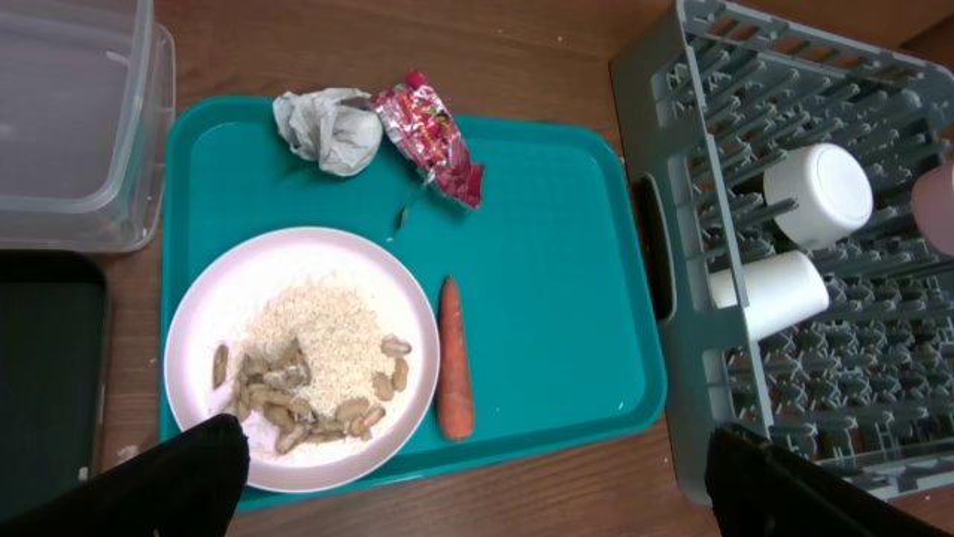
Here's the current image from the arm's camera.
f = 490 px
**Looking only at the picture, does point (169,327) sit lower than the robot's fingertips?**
no

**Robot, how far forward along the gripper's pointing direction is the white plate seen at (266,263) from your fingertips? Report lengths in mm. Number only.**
251

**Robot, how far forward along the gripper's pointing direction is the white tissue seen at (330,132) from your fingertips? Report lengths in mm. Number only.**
296

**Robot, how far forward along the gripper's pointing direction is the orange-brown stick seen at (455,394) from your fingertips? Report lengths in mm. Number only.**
221

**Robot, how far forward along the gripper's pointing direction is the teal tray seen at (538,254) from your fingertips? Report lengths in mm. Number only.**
350

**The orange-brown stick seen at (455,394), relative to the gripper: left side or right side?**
left

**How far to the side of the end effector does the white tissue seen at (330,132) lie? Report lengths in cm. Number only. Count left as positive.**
+11.0

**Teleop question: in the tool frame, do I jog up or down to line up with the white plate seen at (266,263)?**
down

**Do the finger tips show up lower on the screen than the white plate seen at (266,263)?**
yes

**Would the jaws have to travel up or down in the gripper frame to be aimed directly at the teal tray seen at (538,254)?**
down

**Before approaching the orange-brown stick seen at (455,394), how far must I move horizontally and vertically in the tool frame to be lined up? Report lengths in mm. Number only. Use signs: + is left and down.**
[+18, +178]

